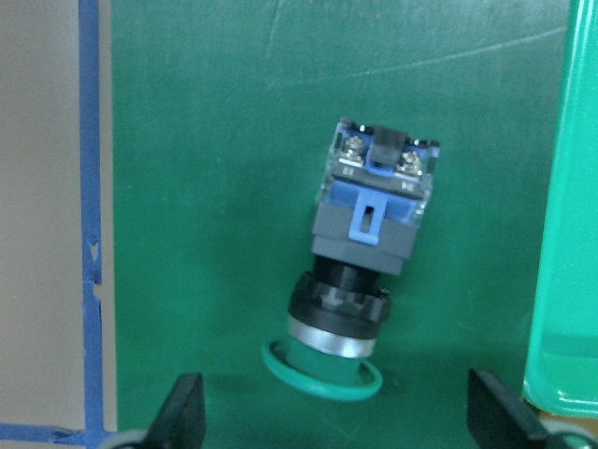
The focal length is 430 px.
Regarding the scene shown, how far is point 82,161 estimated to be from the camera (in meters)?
0.219

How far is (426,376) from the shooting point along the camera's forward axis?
186 millimetres

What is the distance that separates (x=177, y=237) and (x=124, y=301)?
0.034 meters

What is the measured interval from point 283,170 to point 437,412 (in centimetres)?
12.4

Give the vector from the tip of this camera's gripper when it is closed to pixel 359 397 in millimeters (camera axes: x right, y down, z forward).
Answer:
(10, 7, 2)

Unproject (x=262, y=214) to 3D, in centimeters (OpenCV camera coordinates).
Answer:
(-1.6, -0.4, 18.1)

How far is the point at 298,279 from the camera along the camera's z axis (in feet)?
0.600

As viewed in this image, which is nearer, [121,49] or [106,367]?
[121,49]

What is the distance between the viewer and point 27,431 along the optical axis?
238mm

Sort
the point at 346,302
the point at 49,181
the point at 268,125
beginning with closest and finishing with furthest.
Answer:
1. the point at 346,302
2. the point at 268,125
3. the point at 49,181

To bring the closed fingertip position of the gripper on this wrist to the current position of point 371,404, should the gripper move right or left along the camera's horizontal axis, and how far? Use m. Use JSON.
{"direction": "right", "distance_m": 0.019}

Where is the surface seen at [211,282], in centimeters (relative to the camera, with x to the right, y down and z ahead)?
(-3.8, 2.5, 18.4)

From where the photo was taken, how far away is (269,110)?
178 mm

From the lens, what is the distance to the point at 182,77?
176 mm

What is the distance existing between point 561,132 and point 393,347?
11.8cm

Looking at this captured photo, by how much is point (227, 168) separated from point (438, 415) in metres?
0.140

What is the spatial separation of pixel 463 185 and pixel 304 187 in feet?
0.214

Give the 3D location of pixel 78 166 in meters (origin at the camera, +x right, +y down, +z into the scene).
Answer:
(-0.112, -0.029, 0.219)

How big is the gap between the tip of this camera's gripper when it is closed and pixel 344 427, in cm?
4.4

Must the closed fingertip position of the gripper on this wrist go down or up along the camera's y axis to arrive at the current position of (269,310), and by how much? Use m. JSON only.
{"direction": "up", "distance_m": 0.021}

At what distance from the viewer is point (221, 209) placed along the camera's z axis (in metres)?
0.181

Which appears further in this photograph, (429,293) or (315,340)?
(429,293)

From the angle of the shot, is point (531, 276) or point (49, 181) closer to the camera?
point (531, 276)

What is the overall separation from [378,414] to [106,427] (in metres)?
0.151

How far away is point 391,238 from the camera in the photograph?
0.509ft

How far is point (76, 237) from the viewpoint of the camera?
224 millimetres

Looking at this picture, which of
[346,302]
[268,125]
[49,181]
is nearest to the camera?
[346,302]
